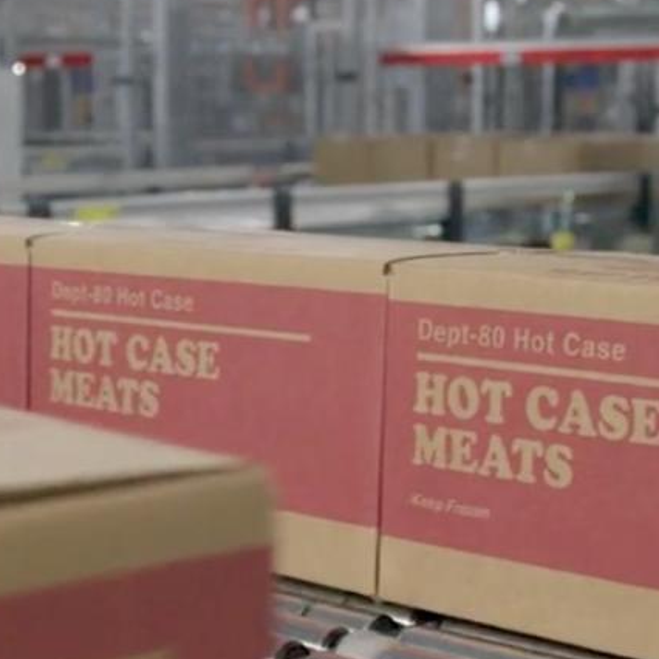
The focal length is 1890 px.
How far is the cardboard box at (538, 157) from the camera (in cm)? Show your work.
Endpoints: (495, 156), (580, 152)
True size ≈ 24.3 cm
Size in pixels = √((580 − 495)² + (156 − 152)²) = 85 px
Distance = focal length × true size ÷ size in pixels = 1890 × 24.3 ÷ 85 = 540.3 cm
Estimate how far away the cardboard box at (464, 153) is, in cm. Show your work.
Endpoints: (431, 156), (497, 156)
True size ≈ 19.3 cm
Size in pixels = 497 − 431 = 66 px
Distance = focal length × true size ÷ size in pixels = 1890 × 19.3 ÷ 66 = 552.7 cm
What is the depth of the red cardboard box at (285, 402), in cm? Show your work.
Endpoints: (28, 250), (480, 250)
True size ≈ 36.9 cm
Size in pixels = 480 − 28 = 452 px
Distance = focal length × true size ÷ size in pixels = 1890 × 36.9 ÷ 452 = 154.3 cm
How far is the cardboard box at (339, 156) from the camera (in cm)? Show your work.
Endpoints: (311, 159), (373, 159)
True size ≈ 19.3 cm
Size in pixels = 373 − 311 = 62 px
Distance = focal length × true size ÷ size in pixels = 1890 × 19.3 ÷ 62 = 588.3 cm
